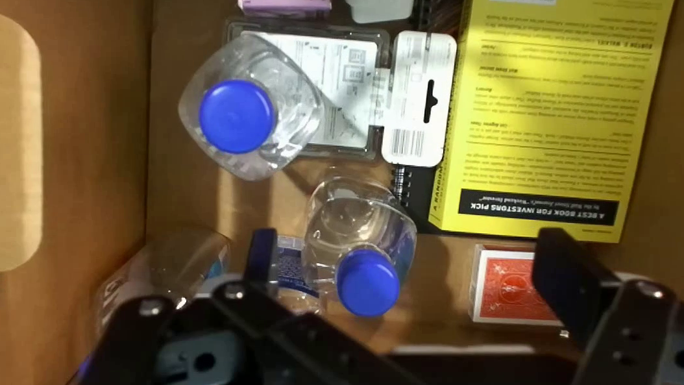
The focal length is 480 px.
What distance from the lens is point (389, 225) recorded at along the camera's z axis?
0.274 meters

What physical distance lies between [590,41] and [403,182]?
6.48 inches

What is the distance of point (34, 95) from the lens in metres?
0.187

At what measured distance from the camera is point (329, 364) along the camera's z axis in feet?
0.273

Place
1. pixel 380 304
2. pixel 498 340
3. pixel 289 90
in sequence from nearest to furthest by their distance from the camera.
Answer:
1. pixel 380 304
2. pixel 289 90
3. pixel 498 340

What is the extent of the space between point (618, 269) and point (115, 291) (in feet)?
1.219

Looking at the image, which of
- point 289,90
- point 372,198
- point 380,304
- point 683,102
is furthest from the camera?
point 683,102

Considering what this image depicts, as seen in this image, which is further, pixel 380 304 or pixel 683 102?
pixel 683 102

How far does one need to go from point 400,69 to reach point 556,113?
117 mm

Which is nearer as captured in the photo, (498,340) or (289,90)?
(289,90)

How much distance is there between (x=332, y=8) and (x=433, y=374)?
11.85 inches

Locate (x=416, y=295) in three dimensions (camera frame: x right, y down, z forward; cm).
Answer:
(6.3, 8.8, 41.2)

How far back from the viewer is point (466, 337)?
0.401 metres

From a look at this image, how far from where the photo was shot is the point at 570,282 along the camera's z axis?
0.461ft

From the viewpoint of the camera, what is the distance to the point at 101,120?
30.4 cm

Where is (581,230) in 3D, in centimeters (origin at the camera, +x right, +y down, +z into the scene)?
(18.1, 2.9, 37.0)

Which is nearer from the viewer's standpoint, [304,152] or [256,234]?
[256,234]

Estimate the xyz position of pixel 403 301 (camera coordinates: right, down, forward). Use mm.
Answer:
(53, 94, 412)

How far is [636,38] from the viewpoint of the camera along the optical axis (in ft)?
1.137

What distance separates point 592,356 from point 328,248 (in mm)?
204

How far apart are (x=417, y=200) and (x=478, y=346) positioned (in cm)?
12.9

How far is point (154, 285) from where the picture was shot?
0.321 metres

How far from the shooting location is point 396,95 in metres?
0.364
